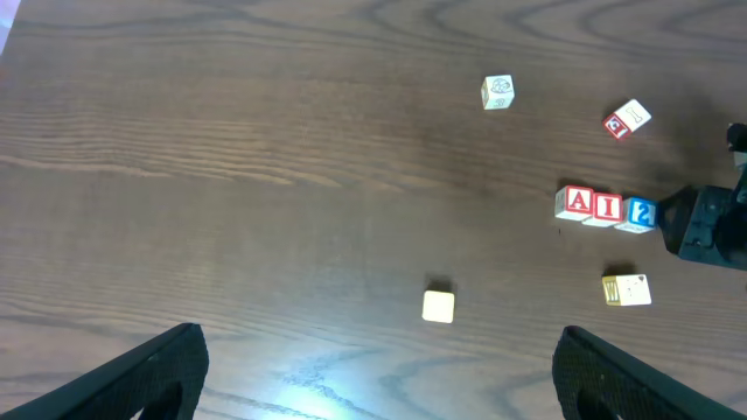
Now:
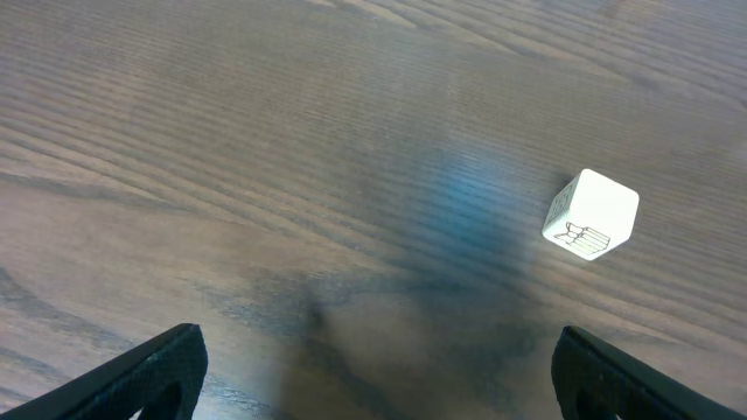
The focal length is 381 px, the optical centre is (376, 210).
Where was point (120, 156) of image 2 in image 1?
[216, 315]
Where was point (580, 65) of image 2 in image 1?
[445, 191]
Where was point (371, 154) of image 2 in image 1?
[331, 286]
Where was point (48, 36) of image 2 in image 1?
[155, 250]
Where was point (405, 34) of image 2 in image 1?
[338, 195]
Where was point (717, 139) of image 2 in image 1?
[525, 228]
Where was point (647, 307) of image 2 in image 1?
[471, 342]
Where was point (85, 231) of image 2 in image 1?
[216, 356]
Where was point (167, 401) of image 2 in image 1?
on the gripper
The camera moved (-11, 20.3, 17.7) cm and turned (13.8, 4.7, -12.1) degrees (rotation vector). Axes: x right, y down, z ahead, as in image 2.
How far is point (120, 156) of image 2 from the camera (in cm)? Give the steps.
Same point in image 1: (216, 315)
Lens distortion: small
Corrected for the turn = (216, 315) rotated by (-13.8, -4.7, 12.1) degrees = (129, 383)
Disparity in y = 383 - 156 = 227 px
Pixels from centre = 383 - 210 = 173 px
Depth = (focal length * move down - pixels from centre * move ahead) / disparity = (381 * 20.3 - 173 * 17.7) / 227 = (7734.3 - 3062.1) / 227 = 4672.2 / 227 = 20.6 cm
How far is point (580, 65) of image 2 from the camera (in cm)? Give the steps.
Same point in image 1: (445, 191)
Lens distortion: small
Corrected for the turn = (445, 191) rotated by (-13.8, -4.7, 12.1) degrees = (407, 295)
Disparity in y = 295 - 65 = 230 px
Pixels from centre = 295 - 210 = 85 px
Depth = (focal length * move down - pixels from centre * move ahead) / disparity = (381 * 20.3 - 85 * 17.7) / 230 = (7734.3 - 1504.5) / 230 = 6229.8 / 230 = 27.1 cm
